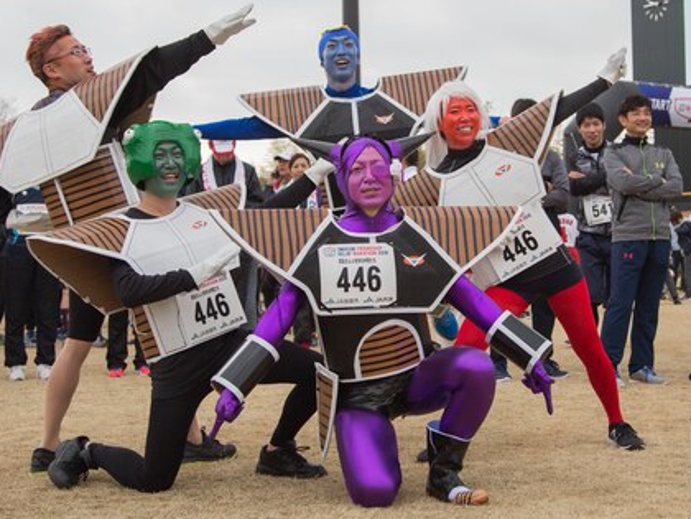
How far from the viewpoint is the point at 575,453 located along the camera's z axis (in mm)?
4659

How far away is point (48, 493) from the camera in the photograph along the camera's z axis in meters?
4.14

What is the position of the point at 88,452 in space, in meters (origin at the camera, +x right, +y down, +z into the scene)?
(-1.08, 0.81, 4.29)

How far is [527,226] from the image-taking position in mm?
4781

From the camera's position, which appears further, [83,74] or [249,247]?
[83,74]

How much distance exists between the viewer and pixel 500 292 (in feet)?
16.6

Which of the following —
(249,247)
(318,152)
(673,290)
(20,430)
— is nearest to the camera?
(249,247)

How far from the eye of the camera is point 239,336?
4298mm

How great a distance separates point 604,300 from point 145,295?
5003 millimetres

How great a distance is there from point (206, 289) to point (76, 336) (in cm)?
70

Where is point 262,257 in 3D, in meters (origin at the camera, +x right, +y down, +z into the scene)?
(-0.32, -0.01, 3.85)

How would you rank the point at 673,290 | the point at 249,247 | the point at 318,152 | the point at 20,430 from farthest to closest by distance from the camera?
the point at 673,290, the point at 20,430, the point at 318,152, the point at 249,247

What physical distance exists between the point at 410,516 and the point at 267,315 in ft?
2.93

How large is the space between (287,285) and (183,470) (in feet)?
4.06

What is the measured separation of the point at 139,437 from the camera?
5.38 meters

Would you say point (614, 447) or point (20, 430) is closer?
point (614, 447)

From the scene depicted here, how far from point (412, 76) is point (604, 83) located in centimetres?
107

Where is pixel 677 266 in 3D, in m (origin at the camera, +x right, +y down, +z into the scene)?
(6.55, 0.13, 20.01)

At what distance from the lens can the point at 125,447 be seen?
4.71 meters

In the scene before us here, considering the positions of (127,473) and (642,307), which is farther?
(642,307)

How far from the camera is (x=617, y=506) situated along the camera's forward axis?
3.62 m

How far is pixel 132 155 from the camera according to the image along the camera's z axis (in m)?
4.16

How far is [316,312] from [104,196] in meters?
1.23
